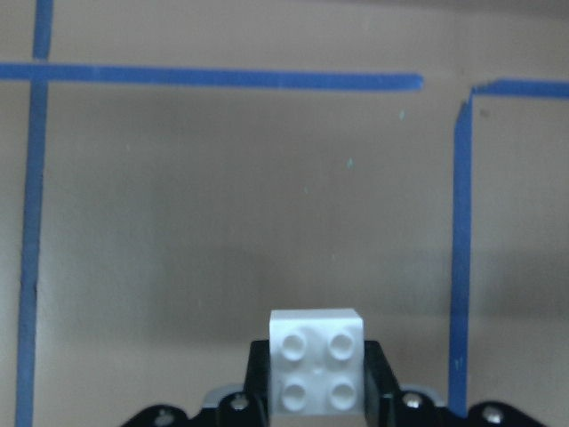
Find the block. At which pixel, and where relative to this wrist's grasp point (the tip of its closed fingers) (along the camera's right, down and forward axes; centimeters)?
[317, 374], offset (-0.2, -0.5, -2.5)

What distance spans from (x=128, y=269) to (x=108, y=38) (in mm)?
134

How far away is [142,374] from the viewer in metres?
0.235

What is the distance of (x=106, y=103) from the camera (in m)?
0.237

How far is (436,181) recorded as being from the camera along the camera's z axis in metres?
0.235

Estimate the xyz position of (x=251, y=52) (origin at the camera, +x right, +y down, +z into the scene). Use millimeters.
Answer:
(-22, -93, 238)

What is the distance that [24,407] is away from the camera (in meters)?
0.233

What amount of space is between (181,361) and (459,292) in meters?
0.163

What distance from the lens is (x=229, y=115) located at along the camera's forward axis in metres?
0.237

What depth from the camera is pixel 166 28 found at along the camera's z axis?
239 millimetres

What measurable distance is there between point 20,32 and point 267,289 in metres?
0.207

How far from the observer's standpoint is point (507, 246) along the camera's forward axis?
9.20 inches

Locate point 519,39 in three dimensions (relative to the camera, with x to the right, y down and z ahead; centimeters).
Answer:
(13.2, -9.9, 23.4)

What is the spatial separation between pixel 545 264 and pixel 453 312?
2.33 inches

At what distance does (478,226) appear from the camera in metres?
0.234
